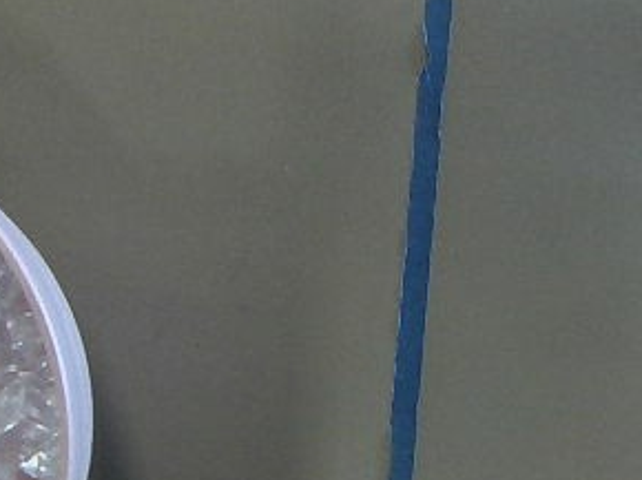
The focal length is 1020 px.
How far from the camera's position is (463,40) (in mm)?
376

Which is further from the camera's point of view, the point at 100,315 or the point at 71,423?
the point at 100,315

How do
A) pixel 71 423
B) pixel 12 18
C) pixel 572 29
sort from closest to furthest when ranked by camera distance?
1. pixel 71 423
2. pixel 572 29
3. pixel 12 18

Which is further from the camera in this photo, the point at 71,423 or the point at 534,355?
the point at 534,355

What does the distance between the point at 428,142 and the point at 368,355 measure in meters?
0.082

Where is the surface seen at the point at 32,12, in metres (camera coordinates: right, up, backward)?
(-0.108, 0.086, -0.396)

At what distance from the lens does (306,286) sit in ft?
1.261

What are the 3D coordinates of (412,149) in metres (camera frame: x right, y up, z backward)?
(0.034, 0.034, -0.379)

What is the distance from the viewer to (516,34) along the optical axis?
0.374 m

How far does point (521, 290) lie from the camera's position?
14.74 inches

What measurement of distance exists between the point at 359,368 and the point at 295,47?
12.2 centimetres

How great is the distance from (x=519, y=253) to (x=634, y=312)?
1.88 inches

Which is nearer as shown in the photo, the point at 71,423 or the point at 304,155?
the point at 71,423

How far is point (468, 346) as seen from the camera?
1.237 ft

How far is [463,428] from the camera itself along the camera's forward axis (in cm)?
37.8

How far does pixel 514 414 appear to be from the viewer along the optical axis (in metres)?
0.375

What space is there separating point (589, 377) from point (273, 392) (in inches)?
4.61

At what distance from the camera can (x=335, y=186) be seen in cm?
38.3

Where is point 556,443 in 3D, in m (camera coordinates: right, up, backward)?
(0.087, -0.075, -0.373)

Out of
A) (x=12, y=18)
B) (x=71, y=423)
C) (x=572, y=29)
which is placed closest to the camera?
(x=71, y=423)

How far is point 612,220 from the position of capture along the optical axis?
370mm

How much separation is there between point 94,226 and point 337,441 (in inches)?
4.76
